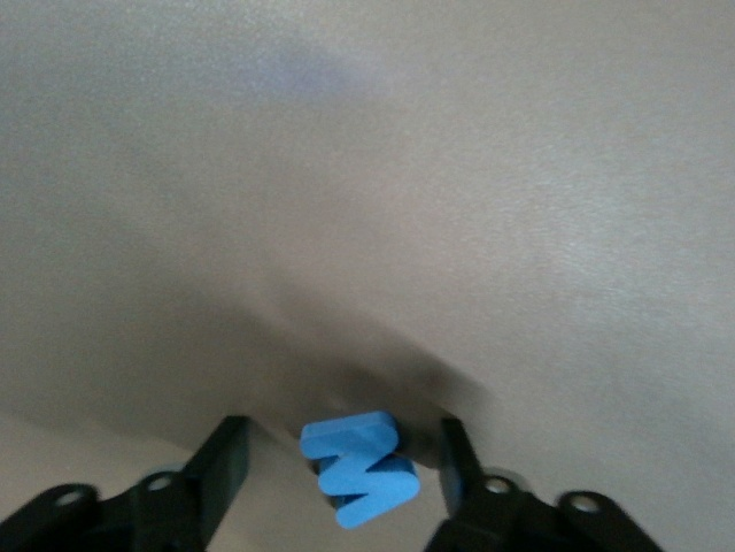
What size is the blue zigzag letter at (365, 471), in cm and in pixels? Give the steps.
Actual span ≈ 3.5 cm
Edges: (340, 419), (384, 511)
Span in pixels = √((384 − 340)² + (511 − 419)²) = 102 px
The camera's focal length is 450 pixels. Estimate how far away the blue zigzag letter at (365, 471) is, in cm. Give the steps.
Depth = focal length × actual span ÷ span in pixels = 450 × 3.5 ÷ 102 = 15.4 cm
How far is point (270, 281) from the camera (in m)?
0.136
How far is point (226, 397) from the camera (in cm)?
14.6
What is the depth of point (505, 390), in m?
0.145
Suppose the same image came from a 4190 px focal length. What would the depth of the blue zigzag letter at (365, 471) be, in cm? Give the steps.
Depth = focal length × actual span ÷ span in pixels = 4190 × 3.5 ÷ 102 = 143.8 cm
